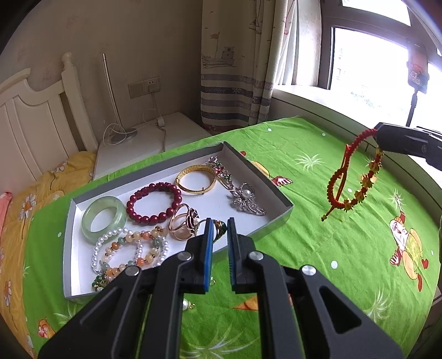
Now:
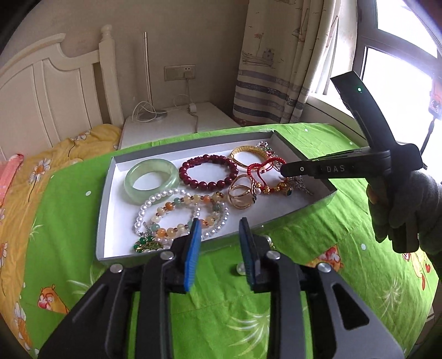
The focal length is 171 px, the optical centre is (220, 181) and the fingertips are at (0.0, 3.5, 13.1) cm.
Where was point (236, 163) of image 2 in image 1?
[180, 189]
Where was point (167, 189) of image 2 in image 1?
[112, 229]
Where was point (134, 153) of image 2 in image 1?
[92, 191]
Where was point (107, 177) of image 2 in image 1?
[67, 220]
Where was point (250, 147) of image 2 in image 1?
[198, 166]
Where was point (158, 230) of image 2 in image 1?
[107, 270]
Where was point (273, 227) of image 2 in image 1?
[218, 258]
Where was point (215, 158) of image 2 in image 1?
[160, 186]
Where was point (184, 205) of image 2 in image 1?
[129, 243]
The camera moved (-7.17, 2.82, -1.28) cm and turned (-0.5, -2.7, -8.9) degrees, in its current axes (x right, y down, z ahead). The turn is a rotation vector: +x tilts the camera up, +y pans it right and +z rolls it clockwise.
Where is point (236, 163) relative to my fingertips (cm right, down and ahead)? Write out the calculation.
Match in image 1: (180, 189)
Lens distortion: small
With the camera's turn undone = (180, 189) rotated by (0.5, 2.7, 8.9) degrees = (188, 182)
Disparity in x = 188 - 236 = -48 px
Pixels from centre = 188 - 220 = -32 px
Depth = (focal length * move right - pixels from centre * move ahead) / disparity = (171 * (-7.17) - (-32) * (-1.28)) / (-48) = (-1226.07 - 40.96) / (-48) = -1267.03 / (-48) = 26.4 cm
Right of the camera = (x - centre x) * depth / focal length = (236 - 220) * 26.4 / 171 = 2.5 cm
Down from the camera = (y - centre y) * depth / focal length = (163 - 181) * 26.4 / 171 = -2.8 cm
Offset = (right, down, depth) - fingertips = (2.5, -2.8, 26.4) - (0.0, 3.5, 13.1) = (2.5, -6.3, 13.3) cm
Between the fingers? no
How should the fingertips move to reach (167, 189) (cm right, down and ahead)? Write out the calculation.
Match in image 1: (112, 229)
Lens distortion: too large to triangulate
Depth by eye ~ 20.0 cm
Right of the camera ~ -6.4 cm
Down from the camera ~ 0.9 cm
Offset = (right, down, depth) - fingertips = (-6.4, 0.9, 20.0) - (0.0, 3.5, 13.1) = (-6.4, -2.6, 6.9) cm
Between the fingers? no
